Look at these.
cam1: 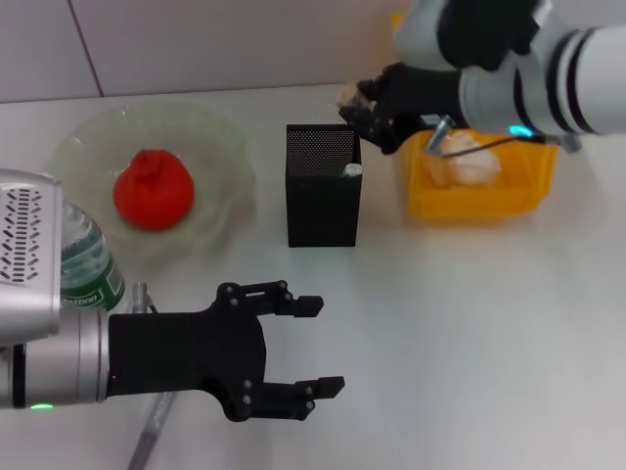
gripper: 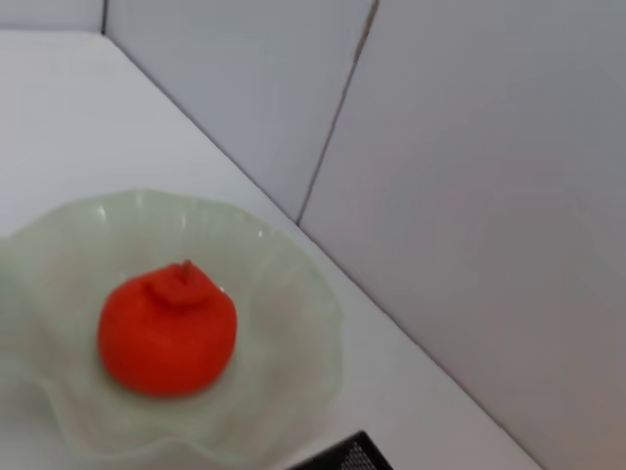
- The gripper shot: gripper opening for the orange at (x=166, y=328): 0.083 m
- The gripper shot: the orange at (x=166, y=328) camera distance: 0.352 m
